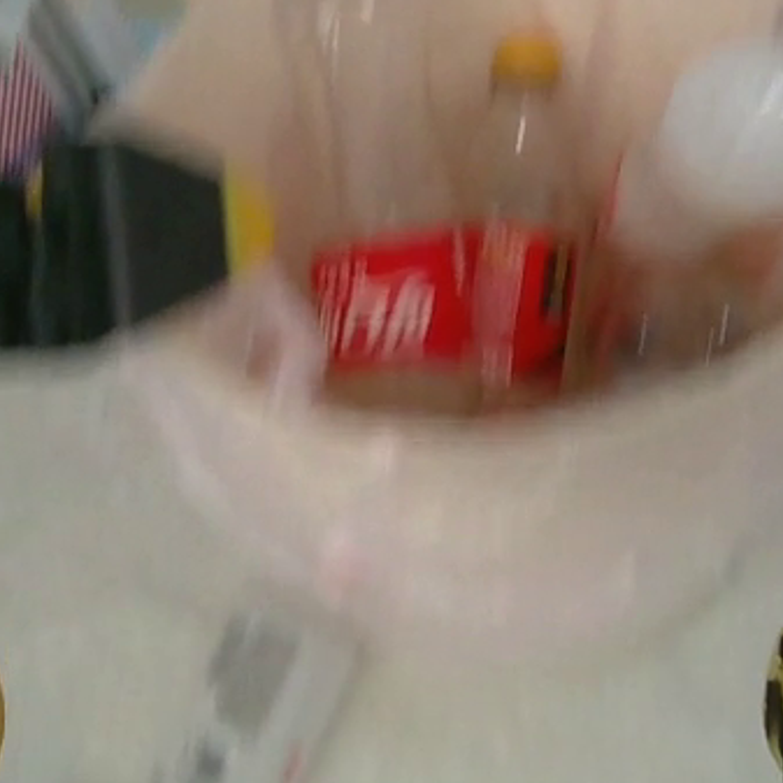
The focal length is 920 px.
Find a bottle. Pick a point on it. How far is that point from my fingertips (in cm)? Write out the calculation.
Where the fingertips would meet: pixel (380, 677), depth ≈ 9.3 cm
Bottle: pixel (533, 214), depth ≈ 40.1 cm
Forward = object depth − fingertip depth = 40.1 − 9.3 = 30.8 cm
Right of the fingertips ≈ 7.2 cm
Down from the fingertips ≈ -8.7 cm
Distance = √(forward² + right² + down²) = √(30.8² + 7.2² + (-8.7)²) = 32.8 cm
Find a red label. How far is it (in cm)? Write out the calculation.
Location: (393, 305)
Edge pixels: (318, 305), (464, 295)
Size in the image = √((464 − 318)² + (305 − 295)²) = 146 px
True size ≈ 5.5 cm
Distance = focal length × true size ÷ size in the image = 920 × 5.5 ÷ 146 = 34.7 cm
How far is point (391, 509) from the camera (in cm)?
23.3
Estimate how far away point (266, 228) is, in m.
0.273
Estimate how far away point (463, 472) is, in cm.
22.5
